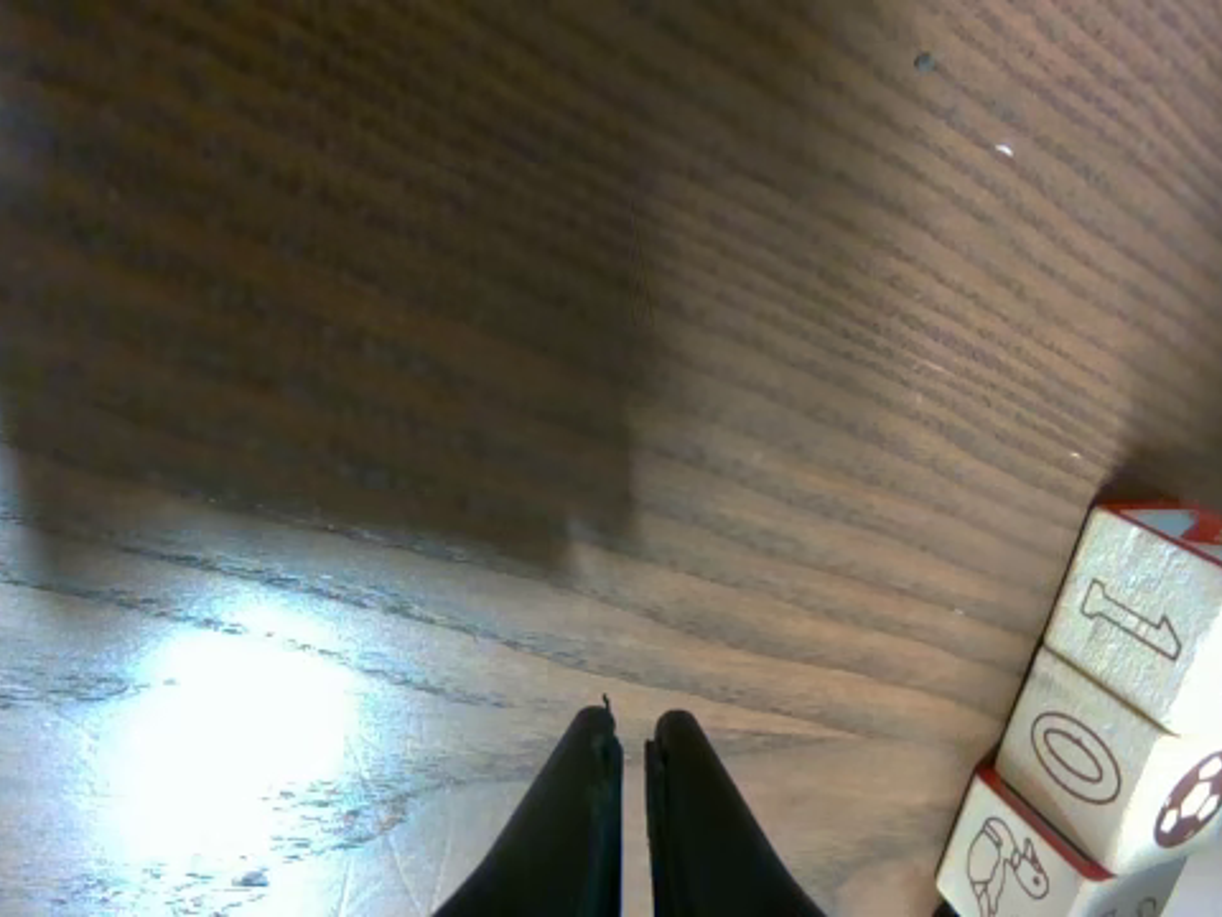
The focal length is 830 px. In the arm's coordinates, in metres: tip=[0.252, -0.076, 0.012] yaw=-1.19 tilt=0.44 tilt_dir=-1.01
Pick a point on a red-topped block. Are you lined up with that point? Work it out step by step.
Red-topped block: at (1190, 625)
Where the gripper would land: (553, 638)
Error right in the image ≈ 0.099 m
Error up in the image ≈ -0.007 m
Image right, in the arm's axes = (cos(yaw), sin(yaw)) = (cos(-1.19), sin(-1.19)) = (0.372, -0.928)
Image up, in the arm's axes = (-sin(yaw), cos(yaw)) = (0.928, 0.372)
Move = error right × image right + error up × image up = 0.099 × (0.372, -0.928) + (-0.007) × (0.928, 0.372) = (0.030, -0.094) m
Goal = tip + move = (0.252, -0.076) + (0.030, -0.094) = (0.282, -0.170) m
Length of the move = √(0.030² + (-0.094)²) = 0.099 m
Lined up (within 0.02 m)? 0.099 ≥ 0.02, so no
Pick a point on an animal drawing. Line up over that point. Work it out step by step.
Animal drawing: at (1006, 867)
Where the gripper would land: (553, 638)
Error right in the image ≈ 0.088 m
Error up in the image ≈ -0.070 m
Image right, in the arm's axes = (cos(yaw), sin(yaw)) = (cos(-1.19), sin(-1.19)) = (0.372, -0.928)
Image up, in the arm's axes = (-sin(yaw), cos(yaw)) = (0.928, 0.372)
Move = error right × image right + error up × image up = 0.088 × (0.372, -0.928) + (-0.070) × (0.928, 0.372) = (-0.032, -0.108) m
Goal = tip + move = (0.252, -0.076) + (-0.032, -0.108) = (0.220, -0.184) m
Length of the move = √((-0.032)² + (-0.108)²) = 0.113 m
Lined up before the move (within 0.02 m)? 0.113 ≥ 0.02, so no
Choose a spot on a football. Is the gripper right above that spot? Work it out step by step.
Football: at (1118, 767)
Where the gripper would land: (553, 638)
Error right in the image ≈ 0.096 m
Error up in the image ≈ -0.037 m
Image right, in the arm's axes = (cos(yaw), sin(yaw)) = (cos(-1.19), sin(-1.19)) = (0.372, -0.928)
Image up, in the arm's axes = (-sin(yaw), cos(yaw)) = (0.928, 0.372)
Move = error right × image right + error up × image up = 0.096 × (0.372, -0.928) + (-0.037) × (0.928, 0.372) = (0.001, -0.103) m
Goal = tip + move = (0.252, -0.076) + (0.001, -0.103) = (0.253, -0.179) m
Length of the move = √(0.001² + (-0.103)²) = 0.103 m
Lined up (within 0.02 m)? 0.103 ≥ 0.02, so no
